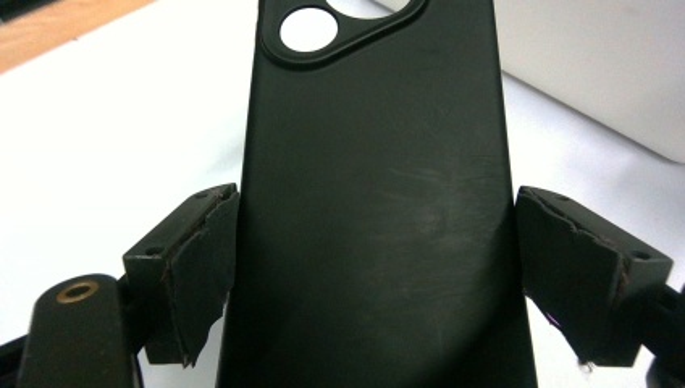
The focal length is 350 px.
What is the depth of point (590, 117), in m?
0.221
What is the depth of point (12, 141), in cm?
20.6
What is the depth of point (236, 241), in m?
0.086
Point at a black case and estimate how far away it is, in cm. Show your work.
Position in the image: (377, 303)
Endpoints: (243, 194), (511, 194)
Size in pixels = 511 - 243 = 268 px
Physical size ≈ 6.5 cm
Distance from the camera = focal length * physical size / size in pixels = 350 * 6.5 / 268 = 8.5 cm
